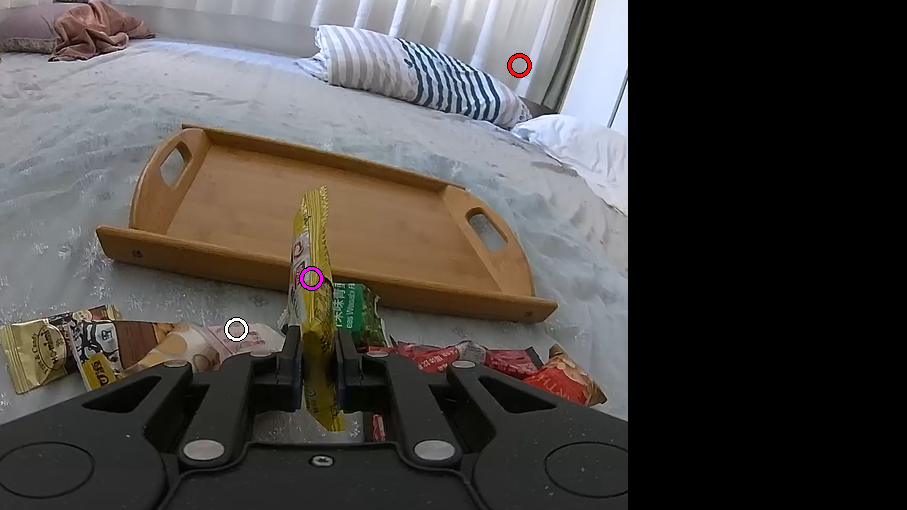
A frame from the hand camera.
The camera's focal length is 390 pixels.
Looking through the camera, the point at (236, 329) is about 20.0 centimetres away.
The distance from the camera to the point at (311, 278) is 13.1 centimetres.
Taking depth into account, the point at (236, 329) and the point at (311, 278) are 8.5 centimetres apart.
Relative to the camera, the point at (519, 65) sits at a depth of 158.1 centimetres.
